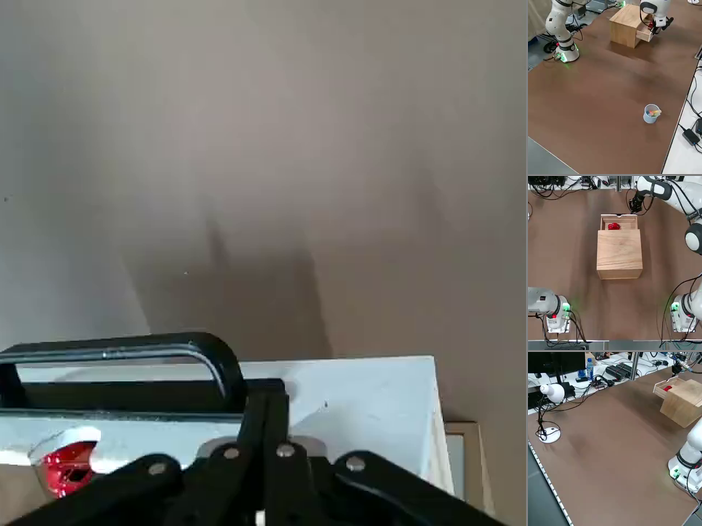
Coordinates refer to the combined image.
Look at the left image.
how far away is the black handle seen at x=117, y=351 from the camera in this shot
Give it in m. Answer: 0.202 m
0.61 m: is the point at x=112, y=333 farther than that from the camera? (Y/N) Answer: N
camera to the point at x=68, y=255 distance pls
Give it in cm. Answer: 42.7 cm
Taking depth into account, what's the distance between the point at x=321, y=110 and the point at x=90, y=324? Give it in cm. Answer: 31.9 cm
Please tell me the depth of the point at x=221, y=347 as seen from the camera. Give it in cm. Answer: 18.8 cm
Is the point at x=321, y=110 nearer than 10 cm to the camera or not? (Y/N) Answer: N
